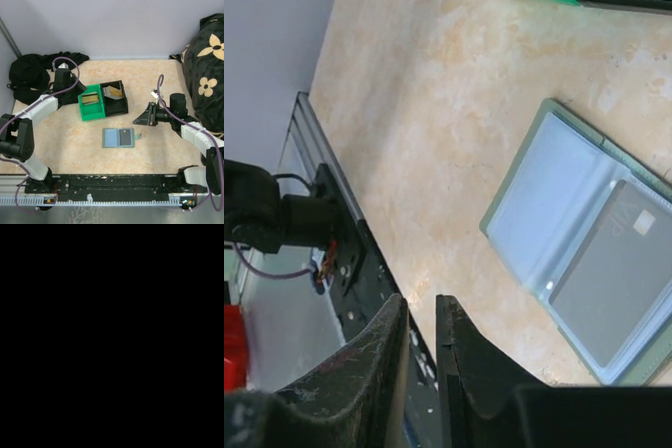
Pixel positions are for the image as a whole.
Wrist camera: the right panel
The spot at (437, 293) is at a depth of 40.6 cm.
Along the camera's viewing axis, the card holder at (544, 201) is 29.5 cm out.
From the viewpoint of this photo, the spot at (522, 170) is 31.9 cm away.
